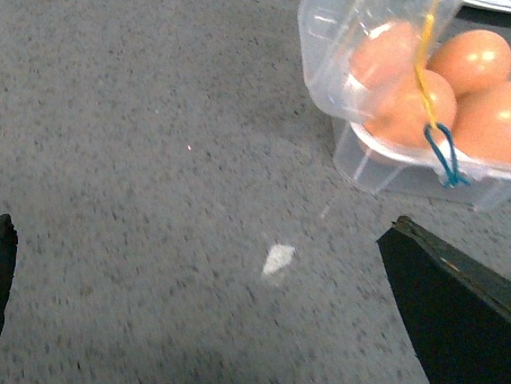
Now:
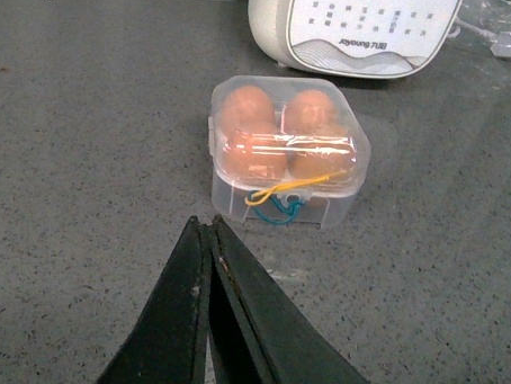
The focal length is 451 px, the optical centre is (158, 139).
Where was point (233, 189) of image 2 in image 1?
[370, 154]
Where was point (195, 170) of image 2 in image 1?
[308, 119]
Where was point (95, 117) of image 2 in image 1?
[178, 39]
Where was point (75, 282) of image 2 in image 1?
[177, 260]
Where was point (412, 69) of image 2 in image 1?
out of view
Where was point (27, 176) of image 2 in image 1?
[104, 111]
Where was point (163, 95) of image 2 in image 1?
[258, 16]
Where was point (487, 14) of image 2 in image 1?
out of view
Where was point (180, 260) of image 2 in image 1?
on the gripper
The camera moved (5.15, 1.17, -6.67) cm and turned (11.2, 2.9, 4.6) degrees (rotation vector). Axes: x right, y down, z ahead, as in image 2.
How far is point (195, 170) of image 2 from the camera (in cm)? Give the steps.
Same point in image 1: (308, 119)
Lens distortion: small
With the camera's turn undone = (308, 119) rotated by (-11.2, -2.9, -4.6) degrees = (286, 196)
Disparity in x = 286 − 195 = 91 px
Pixels from centre = 286 − 158 = 128 px
Depth = (focal length × move right − pixels from centre × move ahead) ÷ disparity = (451 × 5.15 − 128 × (-6.67)) ÷ 91 = (2322.65 − (-853.76)) ÷ 91 = 3176.41 ÷ 91 = 34.9 cm
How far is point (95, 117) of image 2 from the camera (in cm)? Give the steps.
Same point in image 1: (178, 39)
Lens distortion: small
With the camera's turn undone = (178, 39) rotated by (-11.2, -2.9, -4.6) degrees = (151, 128)
Disparity in x = 151 − 95 = 56 px
Pixels from centre = 151 − 158 = -7 px
Depth = (focal length × move right − pixels from centre × move ahead) ÷ disparity = (451 × 5.15 − (-7) × (-6.67)) ÷ 56 = (2322.65 − 46.69) ÷ 56 = 2275.96 ÷ 56 = 40.6 cm
